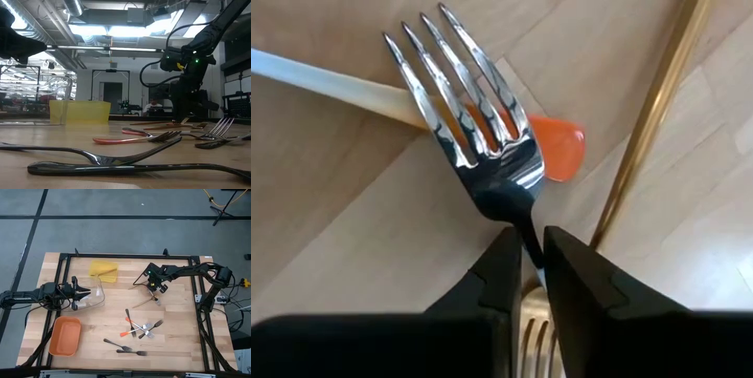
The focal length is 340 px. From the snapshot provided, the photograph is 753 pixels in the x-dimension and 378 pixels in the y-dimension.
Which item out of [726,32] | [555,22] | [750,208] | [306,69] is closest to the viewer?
[306,69]

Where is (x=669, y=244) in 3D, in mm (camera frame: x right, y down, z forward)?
(66, 22, 135)

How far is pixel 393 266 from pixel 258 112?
0.051 metres

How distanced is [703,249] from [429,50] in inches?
5.23

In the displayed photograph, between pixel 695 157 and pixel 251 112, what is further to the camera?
pixel 695 157

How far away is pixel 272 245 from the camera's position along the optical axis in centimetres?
8.4

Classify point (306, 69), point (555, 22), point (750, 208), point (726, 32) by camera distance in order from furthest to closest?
point (750, 208)
point (726, 32)
point (555, 22)
point (306, 69)

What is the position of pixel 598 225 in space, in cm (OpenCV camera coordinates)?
(3.3, 1.3, 11.9)

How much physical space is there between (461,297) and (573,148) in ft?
0.186

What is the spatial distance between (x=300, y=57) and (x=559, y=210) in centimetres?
8.3

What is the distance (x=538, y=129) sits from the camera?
92 mm

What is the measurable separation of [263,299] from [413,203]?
0.047 metres

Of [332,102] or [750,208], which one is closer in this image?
[332,102]

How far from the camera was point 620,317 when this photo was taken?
0.056 meters

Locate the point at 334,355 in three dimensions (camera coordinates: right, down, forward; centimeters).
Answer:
(-1.8, 1.8, 3.5)

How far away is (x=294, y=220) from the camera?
3.29 inches

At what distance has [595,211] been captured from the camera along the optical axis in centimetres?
11.7

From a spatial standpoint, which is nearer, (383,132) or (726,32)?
(383,132)

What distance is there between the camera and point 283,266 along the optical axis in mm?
86

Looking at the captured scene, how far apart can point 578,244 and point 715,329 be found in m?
0.054

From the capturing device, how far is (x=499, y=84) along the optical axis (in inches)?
3.27

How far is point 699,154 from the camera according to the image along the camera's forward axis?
0.413ft

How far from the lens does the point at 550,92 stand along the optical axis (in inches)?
3.85
